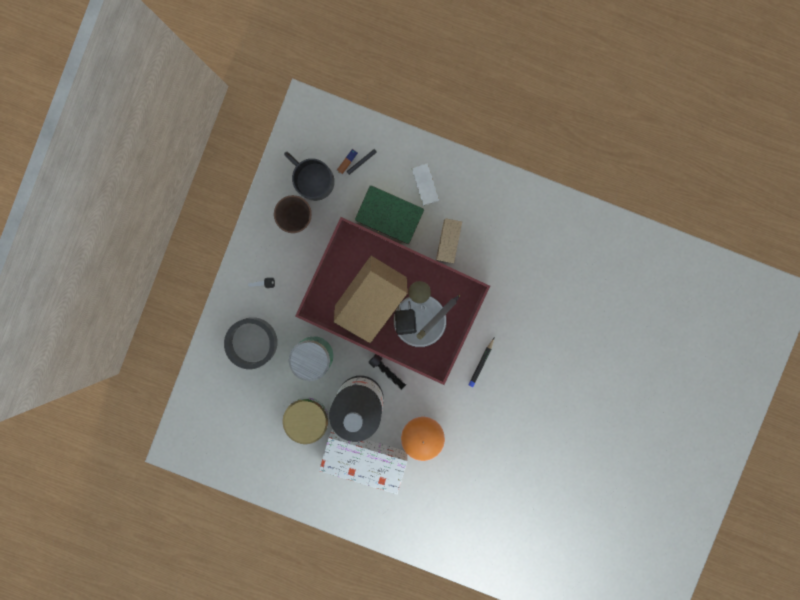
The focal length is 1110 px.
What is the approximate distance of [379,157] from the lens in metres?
2.078

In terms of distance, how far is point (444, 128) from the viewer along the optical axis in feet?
9.344

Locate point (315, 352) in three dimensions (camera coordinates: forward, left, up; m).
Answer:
(1.982, 0.151, -0.094)

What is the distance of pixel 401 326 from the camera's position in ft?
6.627

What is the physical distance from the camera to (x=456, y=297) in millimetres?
2063

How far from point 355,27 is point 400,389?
1.158 meters

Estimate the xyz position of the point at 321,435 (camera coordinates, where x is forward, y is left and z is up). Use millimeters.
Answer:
(2064, 146, -253)

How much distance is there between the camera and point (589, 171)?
285.1cm

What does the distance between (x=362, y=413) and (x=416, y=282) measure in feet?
1.027

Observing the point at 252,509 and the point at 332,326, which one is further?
the point at 252,509

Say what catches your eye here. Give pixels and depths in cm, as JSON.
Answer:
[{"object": "mug", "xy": [311, 178], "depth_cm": 207.6}, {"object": "can", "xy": [311, 358], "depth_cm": 198.2}]

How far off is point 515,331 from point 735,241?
1026 millimetres

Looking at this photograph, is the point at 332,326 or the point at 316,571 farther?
the point at 316,571

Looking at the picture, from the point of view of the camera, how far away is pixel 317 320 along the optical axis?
6.846 ft

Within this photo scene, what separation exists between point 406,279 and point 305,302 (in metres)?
0.193

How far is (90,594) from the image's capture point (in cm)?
289.6

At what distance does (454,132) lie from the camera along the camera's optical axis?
112.14 inches
